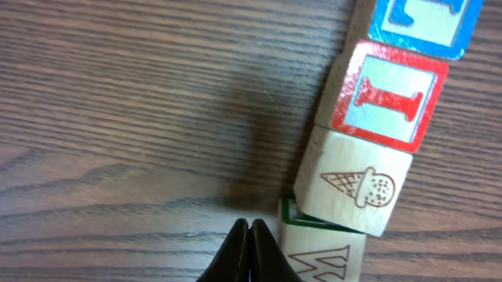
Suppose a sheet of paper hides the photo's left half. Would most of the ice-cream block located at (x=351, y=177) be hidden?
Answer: no
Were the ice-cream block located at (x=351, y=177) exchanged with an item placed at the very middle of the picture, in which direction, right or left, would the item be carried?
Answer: right
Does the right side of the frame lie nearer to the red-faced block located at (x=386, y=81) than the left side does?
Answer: yes
